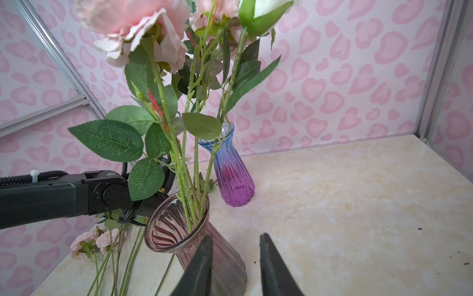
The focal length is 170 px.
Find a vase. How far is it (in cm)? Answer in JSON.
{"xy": [234, 178], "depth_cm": 44.2}
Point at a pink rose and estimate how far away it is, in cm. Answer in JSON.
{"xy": [122, 20], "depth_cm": 10.8}
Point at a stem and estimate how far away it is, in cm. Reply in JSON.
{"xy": [163, 275], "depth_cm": 39.5}
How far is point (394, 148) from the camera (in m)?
0.483
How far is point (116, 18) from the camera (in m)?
0.107
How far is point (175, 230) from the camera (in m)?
0.257
